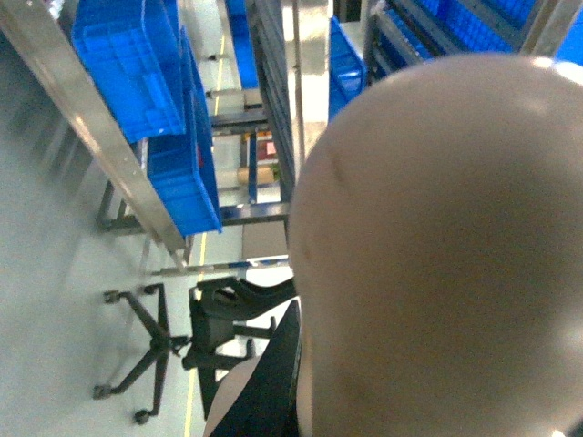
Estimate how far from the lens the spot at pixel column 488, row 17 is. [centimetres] 115.8 centimetres
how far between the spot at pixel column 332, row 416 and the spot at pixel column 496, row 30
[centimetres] 140.8 centimetres
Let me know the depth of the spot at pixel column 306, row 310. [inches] 2.6 inches
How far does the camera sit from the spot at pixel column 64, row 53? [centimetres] 79.4 centimetres
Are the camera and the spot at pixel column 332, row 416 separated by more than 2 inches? yep
